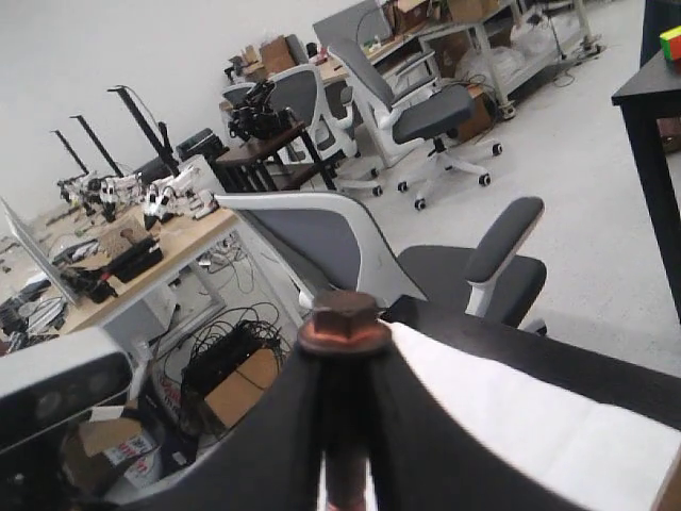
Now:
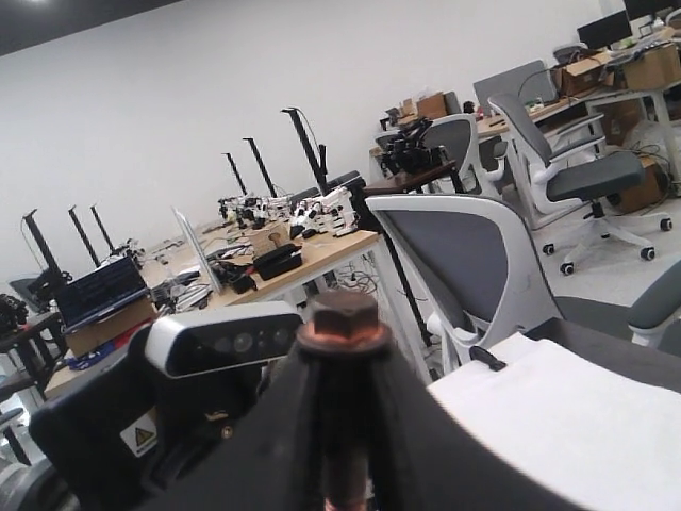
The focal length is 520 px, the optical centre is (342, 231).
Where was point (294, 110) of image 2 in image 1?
[121, 88]
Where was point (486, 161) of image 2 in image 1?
[335, 108]
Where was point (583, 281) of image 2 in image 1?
[435, 214]
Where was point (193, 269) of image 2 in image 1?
[41, 277]
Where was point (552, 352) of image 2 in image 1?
[405, 335]
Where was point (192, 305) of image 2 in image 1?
[46, 324]
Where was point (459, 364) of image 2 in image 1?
hidden
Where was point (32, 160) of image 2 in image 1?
out of view
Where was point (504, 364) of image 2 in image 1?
hidden
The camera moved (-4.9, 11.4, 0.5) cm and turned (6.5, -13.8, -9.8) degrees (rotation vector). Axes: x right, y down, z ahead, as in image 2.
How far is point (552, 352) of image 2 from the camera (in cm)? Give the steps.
Same point in image 1: (405, 335)
Lens distortion: small
With the camera's turn undone = (405, 335) rotated by (-6.5, 13.8, 9.8) degrees = (516, 428)
Parallax in y = 428 - 352 = 76 px
Pixels from centre = 428 - 231 = 197 px
Depth = (focal length · move down - pixels from centre · move ahead) / parallax = (520 · 11.4 - 197 · 0.5) / 76 = (5928 - 98.5) / 76 = 5829.5 / 76 = 76.7 cm
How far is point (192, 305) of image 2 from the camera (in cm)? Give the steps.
Same point in image 1: (46, 324)
Lens distortion: small
With the camera's turn undone = (46, 324) rotated by (-6.5, 13.8, 9.8) degrees = (175, 336)
Parallax in y = 336 - 305 = 31 px
Pixels from centre = 336 - 231 = 105 px
Depth = (focal length · move down - pixels from centre · move ahead) / parallax = (520 · 11.4 - 105 · 0.5) / 31 = (5928 - 52.5) / 31 = 5875.5 / 31 = 189.5 cm
